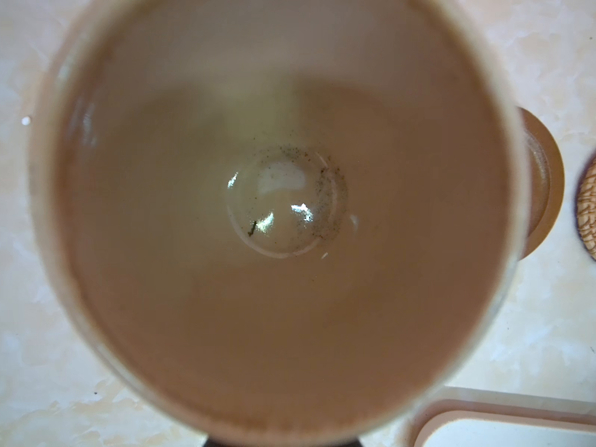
[request] Let me know the depth of the spot at (24, 244). I need it in centimetres.
[reply] Roughly 17.0 cm.
[request] Let me know the depth of the spot at (22, 233). I need it in centimetres.
[reply] Roughly 16.9 cm.
[request] Let me know the depth of the spot at (21, 263). I need it in centimetres.
[reply] Roughly 17.0 cm.
[request] Let me know the depth of the spot at (8, 424). I need it in centimetres.
[reply] Roughly 17.9 cm.
[request] Let me know the depth of the spot at (37, 292). I need it in centimetres.
[reply] Roughly 17.3 cm.
[request] Let me know the depth of the spot at (111, 378). I need it in centimetres.
[reply] Roughly 18.3 cm.
[request] Depth estimate for the spot at (35, 352), please. I need it in centimetres.
[reply] Roughly 17.6 cm.
